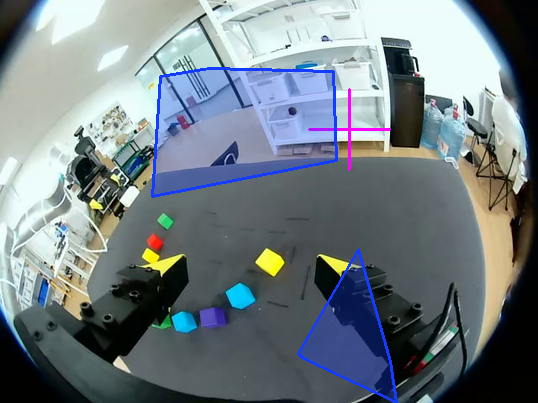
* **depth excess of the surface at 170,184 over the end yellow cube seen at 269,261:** 38 cm
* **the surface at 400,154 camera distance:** 118 cm
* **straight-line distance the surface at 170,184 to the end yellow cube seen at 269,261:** 54 cm
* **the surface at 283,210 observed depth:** 35 cm
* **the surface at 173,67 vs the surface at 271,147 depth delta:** 127 cm
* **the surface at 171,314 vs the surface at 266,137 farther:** the surface at 266,137
